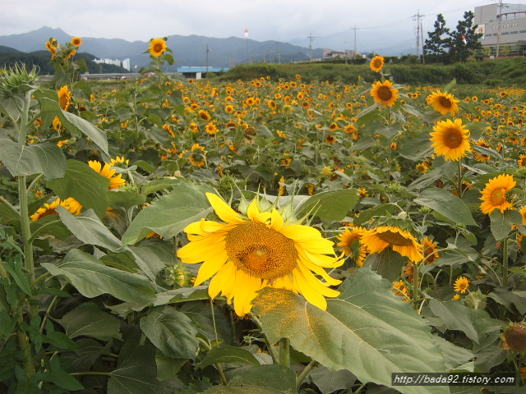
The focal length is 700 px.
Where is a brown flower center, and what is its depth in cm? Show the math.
Pixel: (260, 250)
Edge pixels: (226, 236), (295, 266)
Size in pixels = √((295 - 226)² + (266 - 236)²) = 75 px
True size ≈ 11.2 cm
Distance from the camera = focal length · true size / size in pixels = 700 · 11.2 / 75 = 104.5 cm
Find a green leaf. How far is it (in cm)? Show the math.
Pixel: (101, 278)
Edge pixels: (43, 263), (154, 295)
Size in pixels = √((154 - 43)² + (295 - 263)²) = 116 px
True size ≈ 19.2 cm
Distance from the camera = focal length · true size / size in pixels = 700 · 19.2 / 116 = 115.9 cm
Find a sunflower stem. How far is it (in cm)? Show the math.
Pixel: (505, 262)
Edge pixels: (505, 236), (505, 288)
Size in pixels = 288 - 236 = 52 px
True size ≈ 15.8 cm
Distance from the camera = focal length · true size / size in pixels = 700 · 15.8 / 52 = 212.7 cm
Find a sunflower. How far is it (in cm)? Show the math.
Pixel: (258, 255)
Edge pixels: (187, 244), (339, 281)
Size in pixels = √((339 - 187)² + (281 - 244)²) = 156 px
True size ≈ 23.3 cm
Distance from the camera = focal length · true size / size in pixels = 700 · 23.3 / 156 = 104.6 cm
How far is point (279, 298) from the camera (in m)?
1.027
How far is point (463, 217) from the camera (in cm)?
154.2
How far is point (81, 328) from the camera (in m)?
1.276
